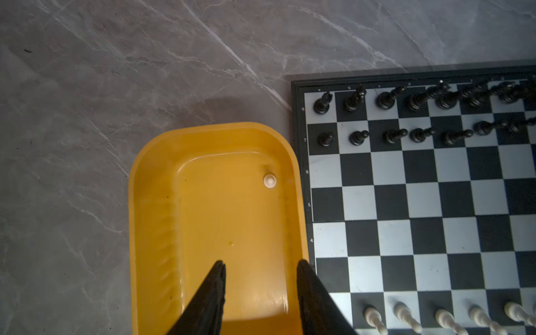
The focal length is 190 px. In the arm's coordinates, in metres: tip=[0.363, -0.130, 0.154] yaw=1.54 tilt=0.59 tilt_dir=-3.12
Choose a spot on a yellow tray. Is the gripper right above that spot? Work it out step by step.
Yellow tray: pixel (133, 203)
Spot straight below the gripper: (263, 224)
Error right in the picture ≈ -0.122 m
Error up in the picture ≈ 0.028 m
Picture right, in the arm's axes = (cos(yaw), sin(yaw)) = (cos(1.54), sin(1.54)) = (0.031, 1.000)
Picture up, in the arm's axes = (-sin(yaw), cos(yaw)) = (-1.000, 0.031)
Move = error right * picture right + error up * picture up = -0.122 * (0.031, 1.000) + 0.028 * (-1.000, 0.031) = (-0.032, -0.121) m
Target = tip + move = (0.363, -0.130) + (-0.032, -0.121) = (0.331, -0.251) m
Distance to move = sqrt((-0.032)^2 + (-0.121)^2) = 0.125 m
Lined up (within 0.02 m)? 0.125 >= 0.02, so no
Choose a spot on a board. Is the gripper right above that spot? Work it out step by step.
Board: pixel (423, 203)
Spot straight below the gripper: (263, 224)
Error right in the picture ≈ 0.179 m
Error up in the picture ≈ 0.025 m
Picture right, in the arm's axes = (cos(yaw), sin(yaw)) = (cos(1.54), sin(1.54)) = (0.031, 1.000)
Picture up, in the arm's axes = (-sin(yaw), cos(yaw)) = (-1.000, 0.031)
Move = error right * picture right + error up * picture up = 0.179 * (0.031, 1.000) + 0.025 * (-1.000, 0.031) = (-0.019, 0.180) m
Target = tip + move = (0.363, -0.130) + (-0.019, 0.180) = (0.344, 0.050) m
Distance to move = sqrt((-0.019)^2 + 0.180^2) = 0.181 m
Lined up (within 0.02 m)? 0.181 >= 0.02, so no
